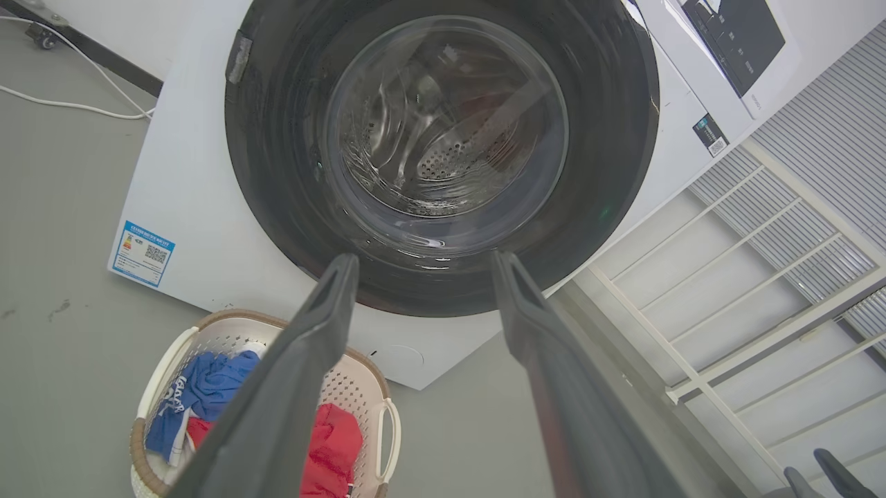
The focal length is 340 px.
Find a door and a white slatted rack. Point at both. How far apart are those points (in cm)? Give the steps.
Door: at (277, 173), depth ≈ 40.2 cm
White slatted rack: at (783, 329), depth ≈ 145.6 cm
Gap in the image plane ≈ 181.3 cm
Depth gap = 145.6 - 40.2 = 105.4 cm
Distance = √(gap in the image plane² + depth gap²) = √(181.3² + 105.4²) = 209.7 cm
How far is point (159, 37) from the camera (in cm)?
80.5
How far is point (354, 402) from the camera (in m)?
0.557
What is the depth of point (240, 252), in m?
0.495
